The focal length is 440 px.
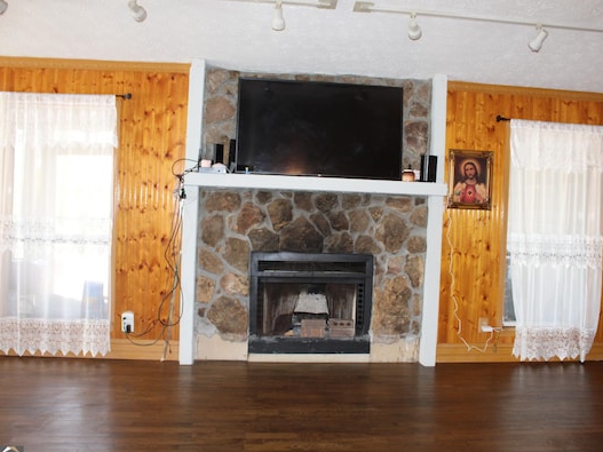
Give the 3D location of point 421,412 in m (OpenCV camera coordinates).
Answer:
(0.74, 1.15, 2.71)

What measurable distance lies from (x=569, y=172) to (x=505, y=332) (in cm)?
149

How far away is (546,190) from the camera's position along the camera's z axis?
373 cm

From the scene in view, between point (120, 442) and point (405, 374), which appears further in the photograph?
point (405, 374)

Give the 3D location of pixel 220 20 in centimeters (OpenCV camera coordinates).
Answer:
(-57, -145, 313)

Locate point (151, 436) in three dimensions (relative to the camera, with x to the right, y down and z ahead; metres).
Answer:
(-0.78, 1.10, 2.34)

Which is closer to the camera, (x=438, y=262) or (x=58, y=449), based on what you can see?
(x=58, y=449)

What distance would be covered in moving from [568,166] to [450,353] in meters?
1.90

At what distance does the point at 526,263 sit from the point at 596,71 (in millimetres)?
1682

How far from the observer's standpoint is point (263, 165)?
3.47 m

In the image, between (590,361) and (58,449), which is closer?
(58,449)

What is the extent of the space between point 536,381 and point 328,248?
1899mm

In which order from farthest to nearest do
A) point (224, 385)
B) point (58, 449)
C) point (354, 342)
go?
point (354, 342), point (224, 385), point (58, 449)

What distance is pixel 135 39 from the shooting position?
3.35m

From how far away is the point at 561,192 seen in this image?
12.3 feet

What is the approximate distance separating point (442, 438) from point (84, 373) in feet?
8.25

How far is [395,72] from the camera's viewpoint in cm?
362

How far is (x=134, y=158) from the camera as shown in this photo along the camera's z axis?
363cm

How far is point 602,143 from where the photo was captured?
377 cm

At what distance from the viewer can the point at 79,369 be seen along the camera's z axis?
3364 mm

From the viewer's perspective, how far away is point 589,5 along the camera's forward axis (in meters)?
2.87

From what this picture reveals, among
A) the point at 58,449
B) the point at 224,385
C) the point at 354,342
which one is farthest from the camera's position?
the point at 354,342

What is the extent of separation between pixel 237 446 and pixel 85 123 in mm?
2716
